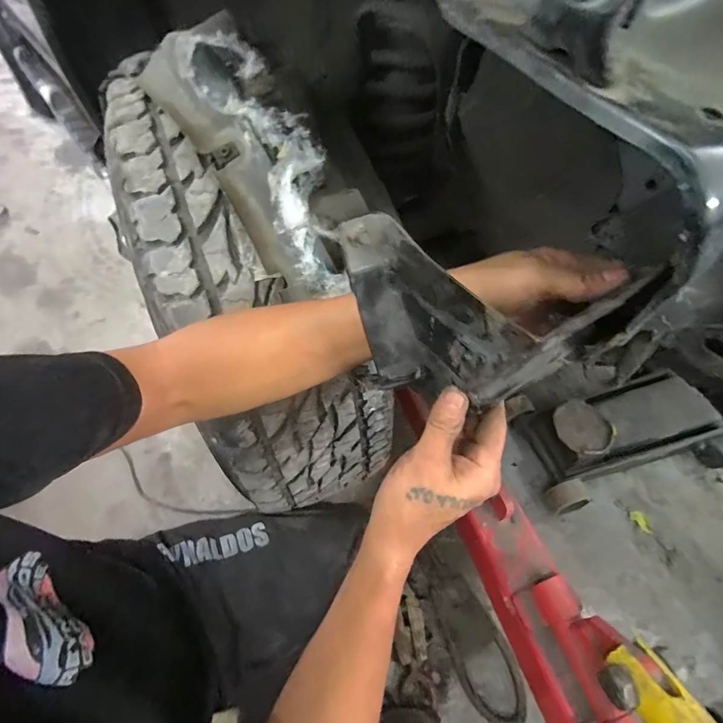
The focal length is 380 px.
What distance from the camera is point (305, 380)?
33.1cm

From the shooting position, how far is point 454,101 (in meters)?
0.528

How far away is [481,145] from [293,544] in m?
0.661

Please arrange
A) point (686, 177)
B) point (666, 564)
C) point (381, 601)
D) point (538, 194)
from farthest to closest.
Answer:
point (666, 564) > point (538, 194) > point (381, 601) > point (686, 177)

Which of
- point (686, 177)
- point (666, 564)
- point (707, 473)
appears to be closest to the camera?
point (686, 177)

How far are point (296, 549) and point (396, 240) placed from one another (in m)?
0.499

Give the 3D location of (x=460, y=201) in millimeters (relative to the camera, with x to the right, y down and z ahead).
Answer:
(170, -276, 637)

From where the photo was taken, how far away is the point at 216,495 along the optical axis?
0.888 metres

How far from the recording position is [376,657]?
281 mm

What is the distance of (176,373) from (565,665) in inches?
25.01

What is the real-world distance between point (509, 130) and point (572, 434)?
61.5 centimetres

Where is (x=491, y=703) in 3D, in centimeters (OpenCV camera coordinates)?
(21.7, 57.1, 64.4)

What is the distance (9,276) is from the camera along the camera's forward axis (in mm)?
1281

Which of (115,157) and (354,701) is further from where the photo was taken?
(115,157)

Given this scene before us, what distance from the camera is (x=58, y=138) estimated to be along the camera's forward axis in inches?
78.45

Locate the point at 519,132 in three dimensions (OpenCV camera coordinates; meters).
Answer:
(0.229, -0.332, 0.532)

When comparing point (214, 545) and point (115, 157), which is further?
point (214, 545)

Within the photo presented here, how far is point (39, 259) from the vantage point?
52.85 inches

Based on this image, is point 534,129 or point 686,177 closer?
point 686,177

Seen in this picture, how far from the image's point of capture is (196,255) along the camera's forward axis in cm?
37.0

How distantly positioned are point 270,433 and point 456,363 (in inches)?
10.35

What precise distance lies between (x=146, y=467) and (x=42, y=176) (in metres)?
1.643

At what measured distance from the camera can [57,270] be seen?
1.311 metres
